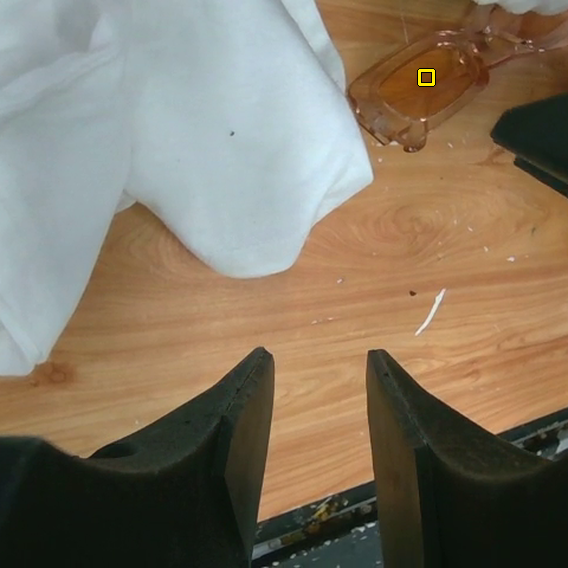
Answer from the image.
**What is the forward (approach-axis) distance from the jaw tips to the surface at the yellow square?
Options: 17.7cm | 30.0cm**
17.7cm

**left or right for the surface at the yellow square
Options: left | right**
right

